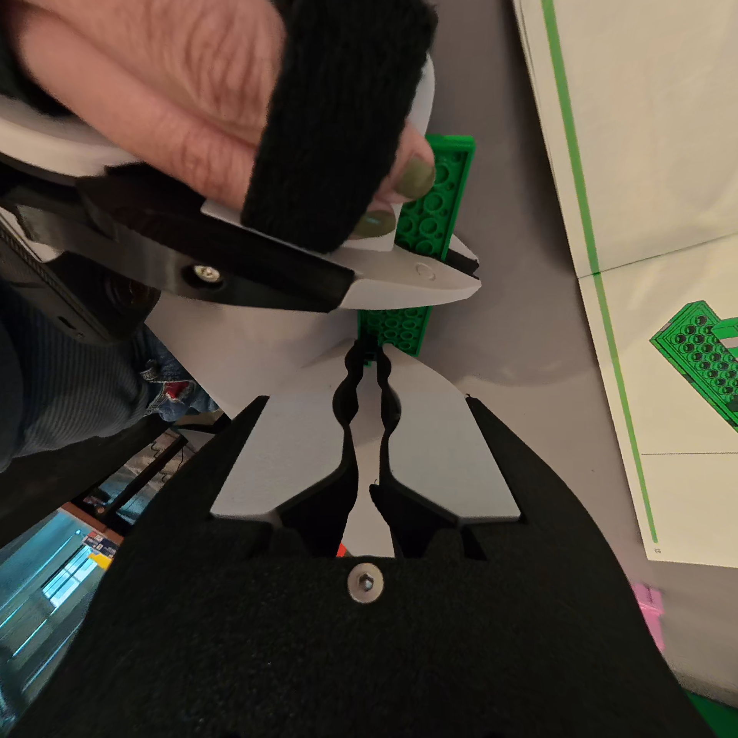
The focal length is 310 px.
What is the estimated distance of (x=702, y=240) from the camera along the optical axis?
9.5 cm

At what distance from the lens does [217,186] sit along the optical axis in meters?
0.066

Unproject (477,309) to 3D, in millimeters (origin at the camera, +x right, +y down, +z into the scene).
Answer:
(50, -27, 143)

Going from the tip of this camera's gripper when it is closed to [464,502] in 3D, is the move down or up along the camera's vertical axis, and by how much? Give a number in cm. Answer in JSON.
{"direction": "down", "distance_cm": 3.8}

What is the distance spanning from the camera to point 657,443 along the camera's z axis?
148mm

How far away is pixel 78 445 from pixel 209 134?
63.4 centimetres

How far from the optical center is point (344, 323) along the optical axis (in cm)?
17.9

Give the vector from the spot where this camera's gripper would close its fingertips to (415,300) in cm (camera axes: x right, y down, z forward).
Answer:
(1.5, -1.3, -4.1)

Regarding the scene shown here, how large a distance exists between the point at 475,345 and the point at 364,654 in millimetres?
135

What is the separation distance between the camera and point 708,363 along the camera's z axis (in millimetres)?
117

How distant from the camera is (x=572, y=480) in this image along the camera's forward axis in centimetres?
18.9

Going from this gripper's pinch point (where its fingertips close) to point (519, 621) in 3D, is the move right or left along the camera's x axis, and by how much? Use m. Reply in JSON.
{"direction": "right", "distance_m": 0.022}

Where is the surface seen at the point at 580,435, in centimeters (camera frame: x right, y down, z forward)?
(11.3, 3.5, 16.5)

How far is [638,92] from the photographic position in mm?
76

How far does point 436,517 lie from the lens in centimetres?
6.4

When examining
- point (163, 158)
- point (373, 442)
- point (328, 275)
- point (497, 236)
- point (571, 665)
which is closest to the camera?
point (571, 665)

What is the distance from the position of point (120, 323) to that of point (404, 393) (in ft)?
0.420

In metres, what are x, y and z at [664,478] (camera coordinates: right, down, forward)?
(0.152, 0.056, 0.159)

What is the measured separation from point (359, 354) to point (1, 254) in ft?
0.394

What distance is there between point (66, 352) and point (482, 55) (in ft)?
1.055

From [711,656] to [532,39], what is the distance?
435 mm

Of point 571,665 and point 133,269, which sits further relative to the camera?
point 133,269

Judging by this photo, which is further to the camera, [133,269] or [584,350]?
[584,350]

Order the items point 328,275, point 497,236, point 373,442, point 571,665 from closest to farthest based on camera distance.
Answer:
point 571,665
point 328,275
point 497,236
point 373,442

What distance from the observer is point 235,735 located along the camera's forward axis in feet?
0.119

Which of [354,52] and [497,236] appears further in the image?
[497,236]

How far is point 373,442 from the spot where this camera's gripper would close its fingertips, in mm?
124
